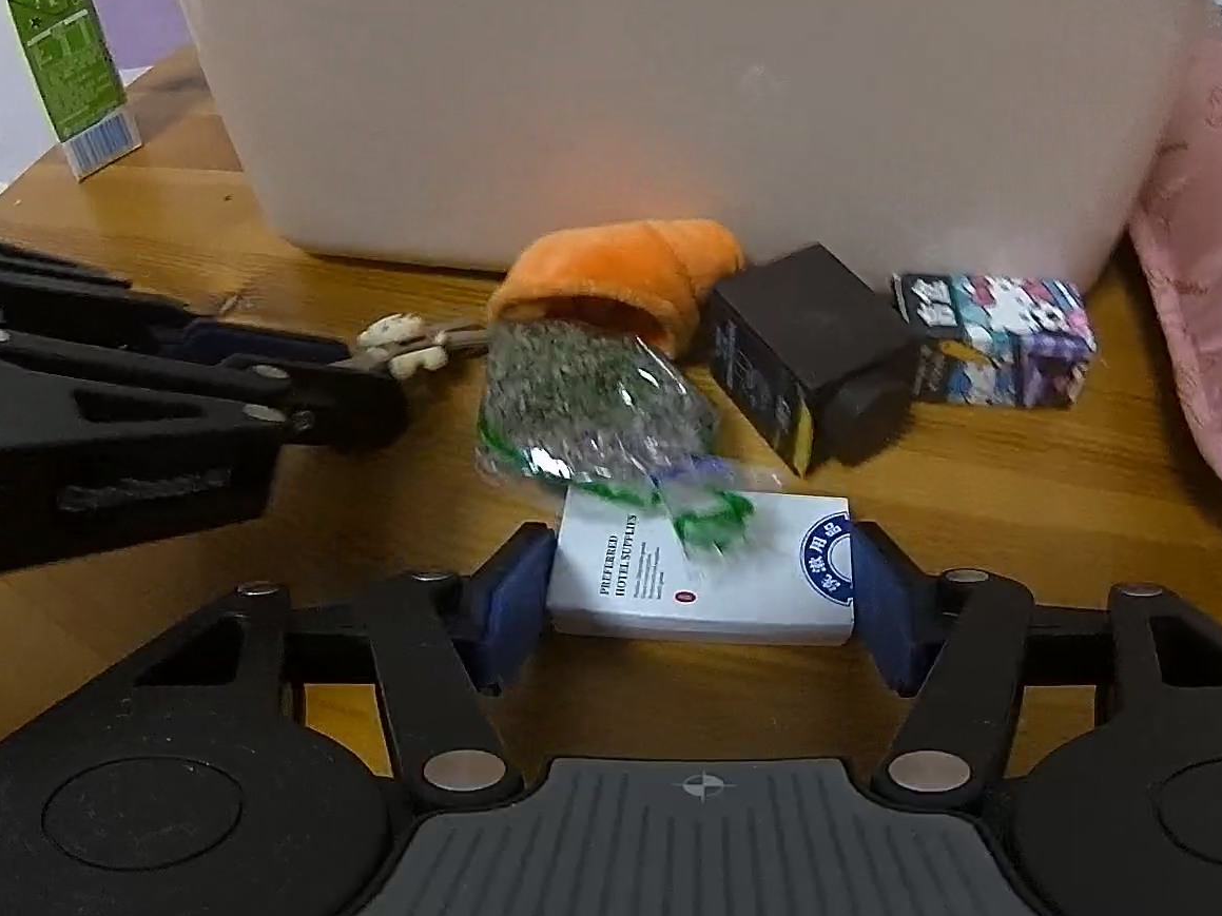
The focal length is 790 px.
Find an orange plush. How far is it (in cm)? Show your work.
Pixel: (623, 274)
Edges: (606, 333), (629, 221)
Apparent span = sqrt((629 - 606)^2 + (333 - 221)^2) = 114 px
Actual span ≈ 2.6 cm
Depth = focal length * actual span / apparent span = 790 * 2.6 / 114 = 18.0 cm
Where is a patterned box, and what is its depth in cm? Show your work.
Pixel: (1003, 332)
Edges: (993, 407), (995, 276)
Apparent span = sqrt((995 - 993)^2 + (407 - 276)^2) = 131 px
Actual span ≈ 3.4 cm
Depth = focal length * actual span / apparent span = 790 * 3.4 / 131 = 20.5 cm
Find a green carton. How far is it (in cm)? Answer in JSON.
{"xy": [70, 63], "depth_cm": 26.6}
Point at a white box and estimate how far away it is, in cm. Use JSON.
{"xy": [702, 569], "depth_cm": 13.7}
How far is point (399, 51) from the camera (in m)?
0.169
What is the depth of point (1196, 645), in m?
0.073
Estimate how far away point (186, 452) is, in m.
0.100
